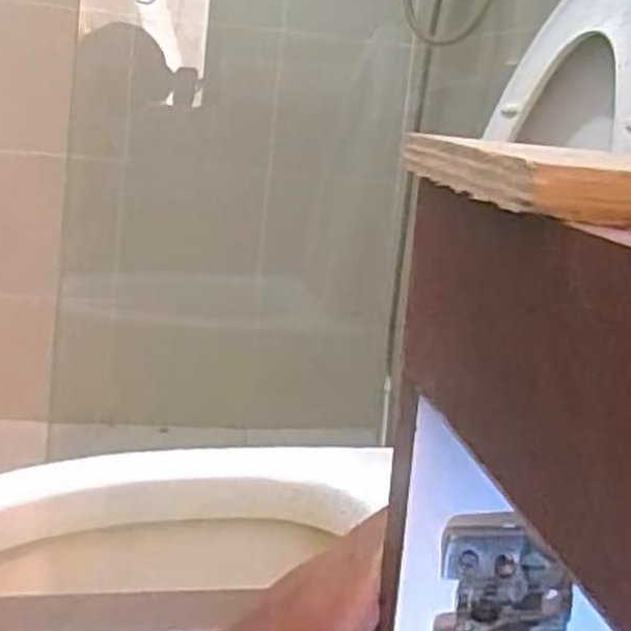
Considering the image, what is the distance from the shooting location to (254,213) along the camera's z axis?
199.3 cm

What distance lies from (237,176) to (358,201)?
321mm

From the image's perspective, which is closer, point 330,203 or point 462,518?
point 462,518

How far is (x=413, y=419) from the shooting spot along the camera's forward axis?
291 millimetres

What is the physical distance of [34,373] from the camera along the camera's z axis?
69.85 inches

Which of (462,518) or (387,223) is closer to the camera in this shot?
(462,518)

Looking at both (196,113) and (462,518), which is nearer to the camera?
(462,518)

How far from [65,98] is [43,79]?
0.187 feet

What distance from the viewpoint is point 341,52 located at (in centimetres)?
161.3

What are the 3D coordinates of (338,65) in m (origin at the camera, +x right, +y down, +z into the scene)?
(0.047, -0.518, 1.646)

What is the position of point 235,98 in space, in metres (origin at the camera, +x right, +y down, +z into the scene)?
(-0.183, -0.494, 1.812)

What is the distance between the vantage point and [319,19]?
1566mm

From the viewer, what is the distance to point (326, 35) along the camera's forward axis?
1.597 m

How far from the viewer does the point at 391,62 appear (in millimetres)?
1546

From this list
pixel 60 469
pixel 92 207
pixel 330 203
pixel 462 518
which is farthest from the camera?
pixel 330 203

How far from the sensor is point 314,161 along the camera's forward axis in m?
1.845

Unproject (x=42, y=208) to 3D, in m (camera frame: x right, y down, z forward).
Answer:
(-0.559, -0.226, 1.688)

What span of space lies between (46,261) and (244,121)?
531mm

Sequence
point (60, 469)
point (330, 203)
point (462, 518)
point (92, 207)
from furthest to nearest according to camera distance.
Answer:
point (330, 203) > point (92, 207) > point (60, 469) > point (462, 518)

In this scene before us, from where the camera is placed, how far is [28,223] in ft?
5.549

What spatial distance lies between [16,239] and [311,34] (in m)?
0.735

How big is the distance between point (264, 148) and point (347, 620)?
5.451 ft

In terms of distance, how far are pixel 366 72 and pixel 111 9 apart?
1.829ft
